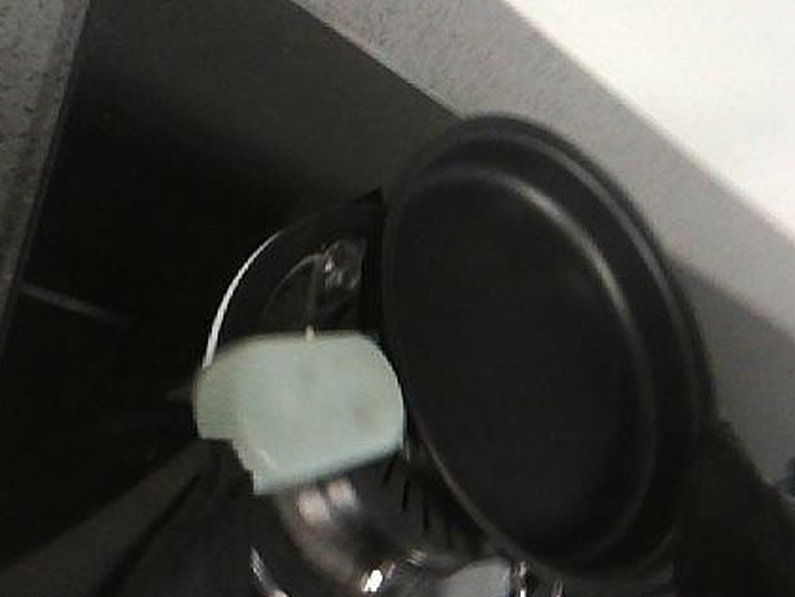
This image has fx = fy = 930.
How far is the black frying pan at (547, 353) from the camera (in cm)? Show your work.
Physical size ≈ 16.6 cm
Edges: (440, 138), (656, 585)
Apparent size = √((656 − 440)² + (585 − 138)²) = 496 px
Depth = focal length × physical size ÷ apparent size = 930 × 16.6 ÷ 496 = 31.1 cm
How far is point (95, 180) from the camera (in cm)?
29.6
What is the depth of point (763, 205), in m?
0.71
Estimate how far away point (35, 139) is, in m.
0.29
